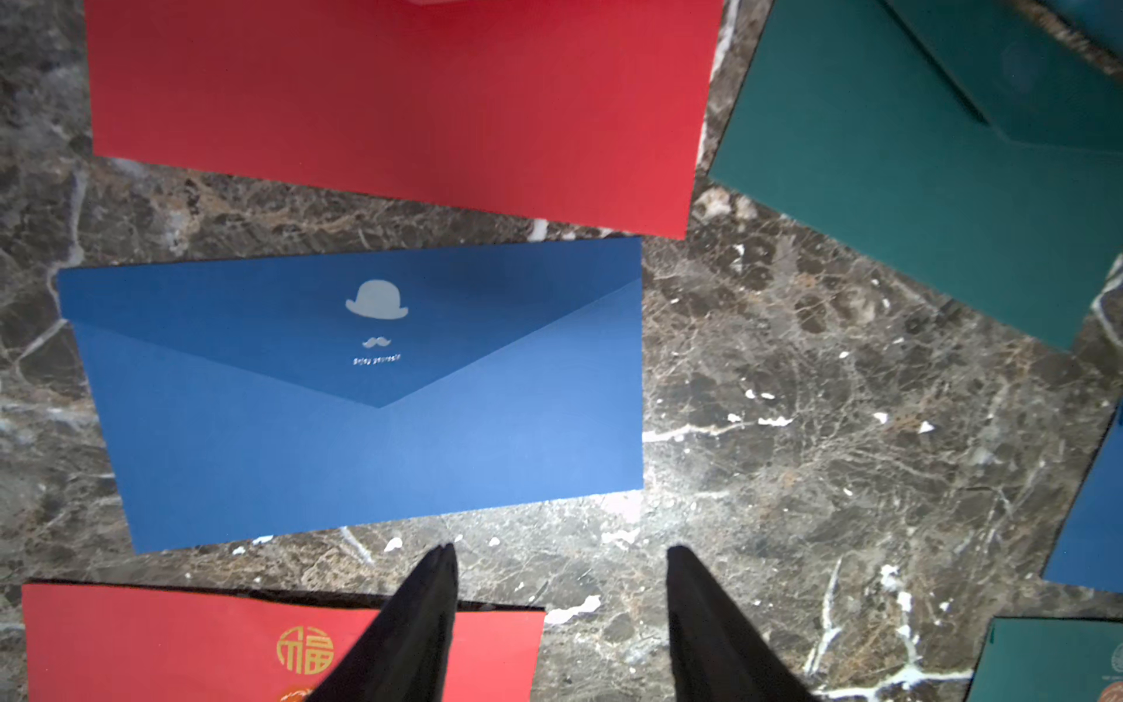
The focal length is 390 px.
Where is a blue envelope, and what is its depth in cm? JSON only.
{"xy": [348, 388], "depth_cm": 15.7}
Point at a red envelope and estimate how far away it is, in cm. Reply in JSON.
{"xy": [532, 108], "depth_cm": 15.3}
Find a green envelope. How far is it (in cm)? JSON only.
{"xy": [926, 130], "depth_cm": 17.4}
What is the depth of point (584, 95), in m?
0.15
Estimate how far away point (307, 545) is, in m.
0.18
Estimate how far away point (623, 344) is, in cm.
17.5
